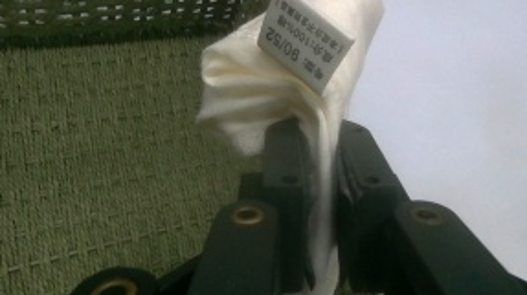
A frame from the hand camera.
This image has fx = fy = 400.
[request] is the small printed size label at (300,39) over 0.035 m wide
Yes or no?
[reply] no
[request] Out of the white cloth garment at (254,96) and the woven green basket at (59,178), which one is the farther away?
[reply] The woven green basket.
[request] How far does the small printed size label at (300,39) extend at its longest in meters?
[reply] 0.021 m or so.
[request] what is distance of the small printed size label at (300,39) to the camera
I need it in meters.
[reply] I'd say 0.092 m.
